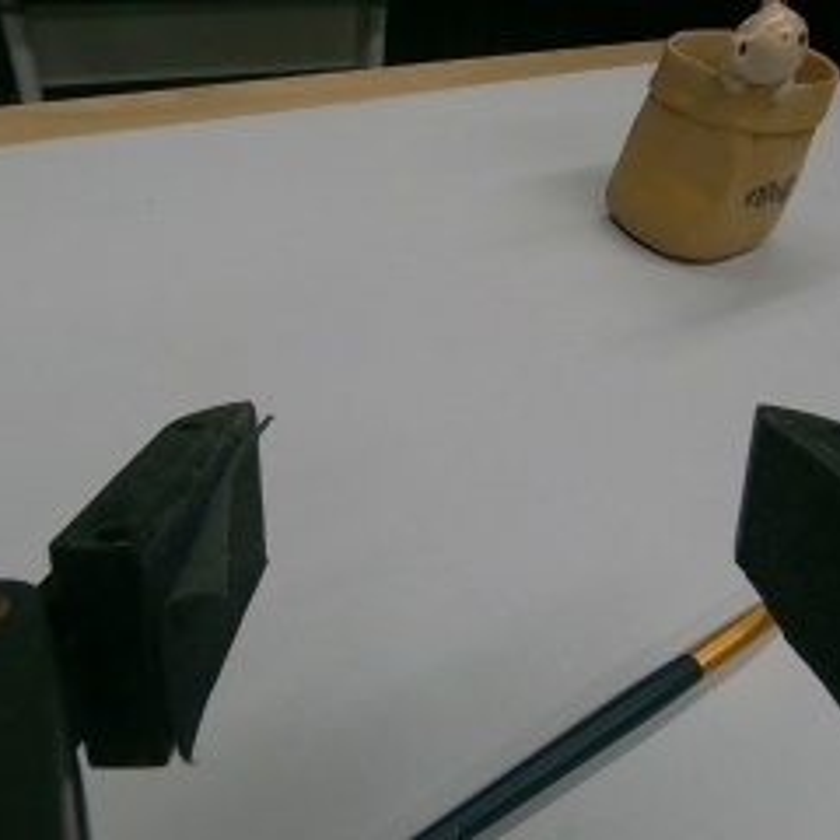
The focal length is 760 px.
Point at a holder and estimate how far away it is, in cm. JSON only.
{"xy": [722, 148], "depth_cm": 30.6}
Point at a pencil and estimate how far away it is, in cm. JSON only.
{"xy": [600, 736], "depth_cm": 16.9}
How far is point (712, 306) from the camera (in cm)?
31.7
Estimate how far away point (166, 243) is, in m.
0.304
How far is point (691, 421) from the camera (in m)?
0.260
